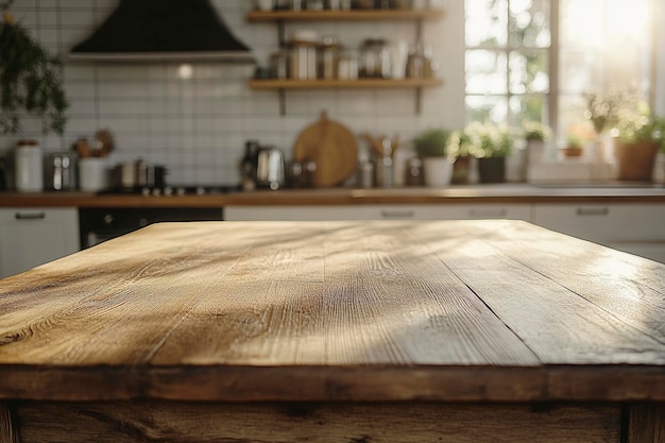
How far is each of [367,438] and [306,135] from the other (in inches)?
127

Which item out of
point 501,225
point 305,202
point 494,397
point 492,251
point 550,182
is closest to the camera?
point 494,397

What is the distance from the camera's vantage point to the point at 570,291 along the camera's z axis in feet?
3.50

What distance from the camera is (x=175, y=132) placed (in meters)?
3.90

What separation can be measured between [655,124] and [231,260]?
3.03 meters

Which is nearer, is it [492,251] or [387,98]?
[492,251]

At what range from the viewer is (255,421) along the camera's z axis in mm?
773

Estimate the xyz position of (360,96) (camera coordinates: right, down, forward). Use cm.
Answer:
(16, -71, 390)

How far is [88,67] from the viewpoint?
3.87 m

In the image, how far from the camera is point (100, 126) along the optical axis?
3906 mm

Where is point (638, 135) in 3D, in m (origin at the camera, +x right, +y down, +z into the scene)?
(1.63, -0.46, 3.68)

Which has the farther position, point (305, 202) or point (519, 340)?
point (305, 202)

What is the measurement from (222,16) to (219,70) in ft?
0.97

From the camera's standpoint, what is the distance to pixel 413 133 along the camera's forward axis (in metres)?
3.93

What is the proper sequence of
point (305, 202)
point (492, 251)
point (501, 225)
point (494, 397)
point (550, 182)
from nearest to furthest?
point (494, 397)
point (492, 251)
point (501, 225)
point (305, 202)
point (550, 182)

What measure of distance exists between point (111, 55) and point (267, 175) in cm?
99

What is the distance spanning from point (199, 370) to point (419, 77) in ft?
10.5

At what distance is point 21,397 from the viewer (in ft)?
2.38

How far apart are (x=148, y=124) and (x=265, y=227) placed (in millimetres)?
2132

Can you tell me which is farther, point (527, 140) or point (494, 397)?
point (527, 140)

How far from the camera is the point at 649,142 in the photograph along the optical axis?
3686mm

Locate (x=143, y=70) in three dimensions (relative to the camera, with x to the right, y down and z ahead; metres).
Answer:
(-1.06, -0.84, 3.88)

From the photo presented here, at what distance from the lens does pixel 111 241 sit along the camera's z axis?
66.9 inches
